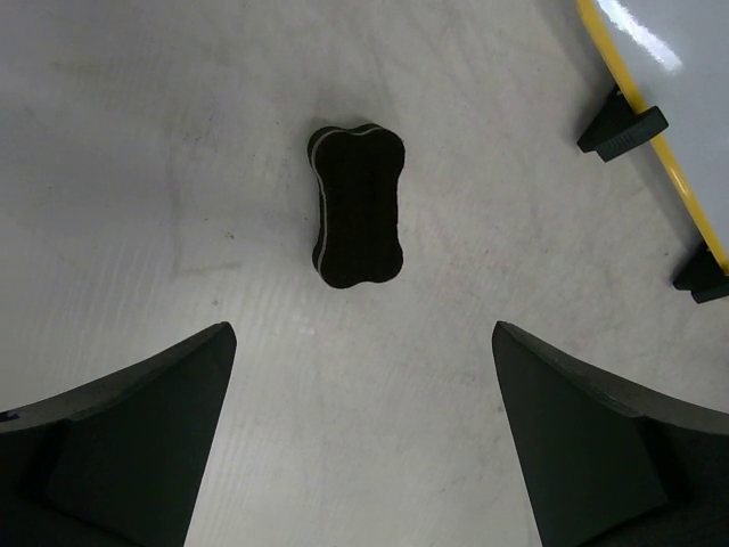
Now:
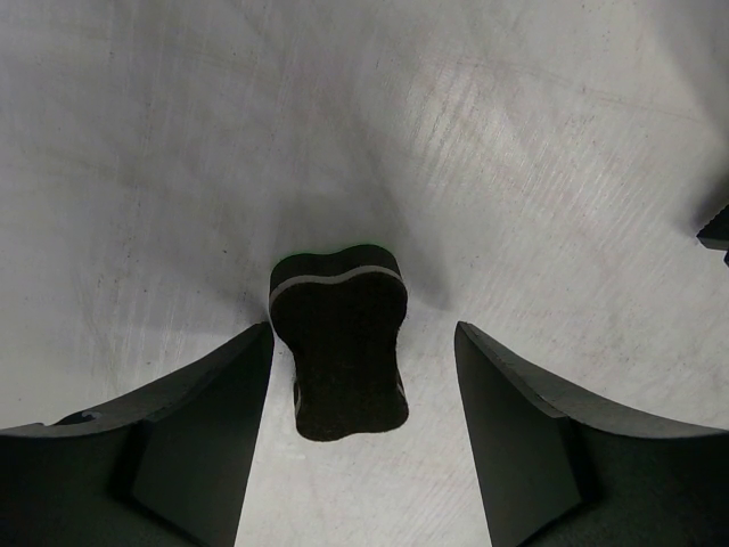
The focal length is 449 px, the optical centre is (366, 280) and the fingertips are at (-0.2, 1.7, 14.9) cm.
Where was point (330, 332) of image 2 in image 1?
[355, 175]
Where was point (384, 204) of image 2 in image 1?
[384, 98]
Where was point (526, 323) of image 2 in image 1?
[477, 208]
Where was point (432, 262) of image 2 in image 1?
[414, 148]
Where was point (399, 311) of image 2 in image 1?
[400, 161]
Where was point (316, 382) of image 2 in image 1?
[340, 222]
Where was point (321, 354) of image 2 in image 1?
[348, 195]
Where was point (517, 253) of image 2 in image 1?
[468, 147]
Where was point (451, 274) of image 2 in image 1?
[426, 159]
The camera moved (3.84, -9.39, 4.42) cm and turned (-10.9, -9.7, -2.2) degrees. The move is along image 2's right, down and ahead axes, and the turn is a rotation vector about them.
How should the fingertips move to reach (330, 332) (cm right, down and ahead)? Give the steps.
Same point in image 1: (355, 175)
Lens distortion: small
With the camera's turn undone = (355, 175) rotated by (10.9, 9.7, 2.2) degrees = (440, 79)
Parallax in y = 79 - 332 = -253 px
Pixels from centre = 79 - 280 = -201 px
Depth = (focal length * move down - pixels from centre * move ahead) / parallax = (449 * (-9.39) - (-201) * 4.42) / (-253) = (-4216.11 - (-888.42)) / (-253) = -3327.69 / (-253) = 13.2 cm
Right of the camera = (x - centre x) * depth / focal length = (330 - 366) * 13.2 / 449 = -1.1 cm
Down from the camera = (y - centre y) * depth / focal length = (332 - 280) * 13.2 / 449 = 1.5 cm
From the fingertips = (right, down, depth) - fingertips = (-1.1, 1.5, 13.2) - (-0.2, 1.7, 14.9) = (-0.9, -0.2, -1.7) cm
If I closed now, would that point be between the fingertips? maybe
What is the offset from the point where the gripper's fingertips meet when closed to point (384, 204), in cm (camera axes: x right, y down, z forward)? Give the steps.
Same point in image 1: (384, 98)
Lens distortion: small
With the camera's turn undone = (384, 98) rotated by (10.9, 9.7, 2.2) degrees = (478, -15)
Parallax in y = -15 - 204 = -219 px
Pixels from centre = -15 - 280 = -295 px
Depth = (focal length * move down - pixels from centre * move ahead) / parallax = (449 * (-9.39) - (-295) * 4.42) / (-219) = (-4216.11 - (-1303.9)) / (-219) = -2912.21 / (-219) = 13.3 cm
Right of the camera = (x - centre x) * depth / focal length = (384 - 366) * 13.3 / 449 = 0.5 cm
Down from the camera = (y - centre y) * depth / focal length = (204 - 280) * 13.3 / 449 = -2.3 cm
From the fingertips = (right, down, depth) - fingertips = (0.5, -2.3, 13.3) - (-0.2, 1.7, 14.9) = (0.7, -4.0, -1.6) cm
If I closed now, would that point be between the fingertips? no
